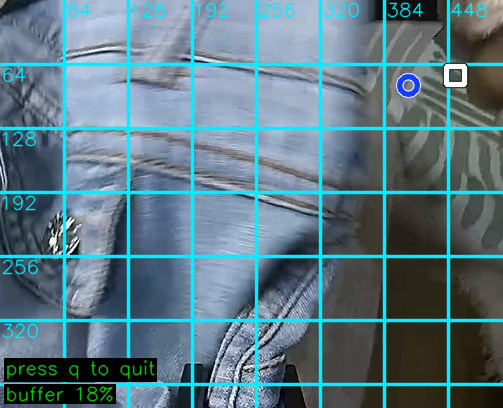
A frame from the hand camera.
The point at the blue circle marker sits 677mm from the camera.
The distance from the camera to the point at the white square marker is 833mm.
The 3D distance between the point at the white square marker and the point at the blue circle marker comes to 241mm.
